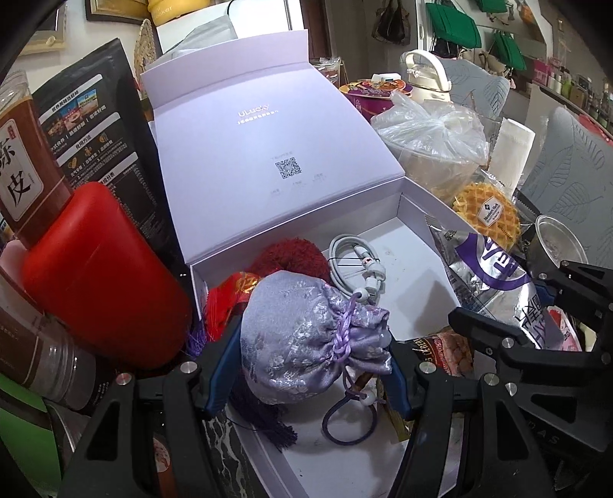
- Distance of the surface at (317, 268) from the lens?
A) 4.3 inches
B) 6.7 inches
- B)
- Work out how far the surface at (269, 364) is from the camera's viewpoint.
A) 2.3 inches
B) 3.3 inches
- B)
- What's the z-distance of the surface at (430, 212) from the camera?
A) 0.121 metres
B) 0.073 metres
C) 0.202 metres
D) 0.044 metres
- C)
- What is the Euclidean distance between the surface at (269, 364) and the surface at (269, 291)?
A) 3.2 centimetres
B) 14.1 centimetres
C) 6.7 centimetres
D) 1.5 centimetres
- A)
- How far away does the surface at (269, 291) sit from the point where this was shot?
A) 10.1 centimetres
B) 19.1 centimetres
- A)
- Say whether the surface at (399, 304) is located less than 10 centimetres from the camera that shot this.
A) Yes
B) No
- B)
